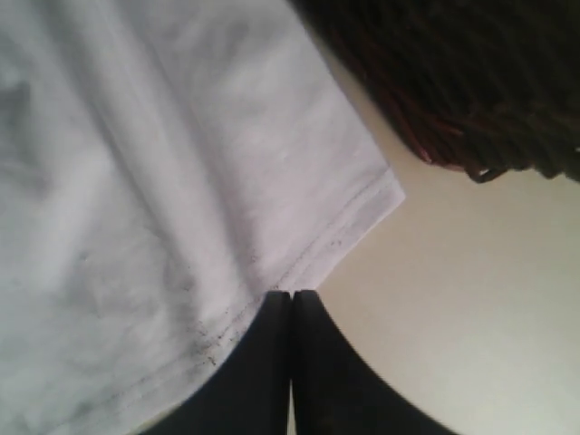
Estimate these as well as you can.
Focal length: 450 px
Q1. Which of the stitched hem seen at column 308, row 255 or the surface at column 554, row 102 is the shorter distance from the camera?
A1. I'd say the surface at column 554, row 102.

Q2. In this picture, how far from the camera is the surface at column 77, row 330?
A2. Maybe 218 millimetres.

Q3. What's the length of the vector from the surface at column 554, row 102 to the stitched hem seen at column 308, row 255?
A3. Around 139 millimetres, point to point.

Q4. Between the surface at column 315, row 256 and the surface at column 56, row 327, how far is it?
A4. They're about 133 millimetres apart.

Q5. Which is more close to camera, the surface at column 315, row 256 or the surface at column 141, row 26?
A5. The closer one is the surface at column 141, row 26.

Q6. what is distance of the surface at column 96, row 169 to the camera
A6. It's about 210 millimetres away.

Q7. Where along the depth axis is the surface at column 56, row 327, counting from the camera?
A7. The surface at column 56, row 327 sits about 216 millimetres away.

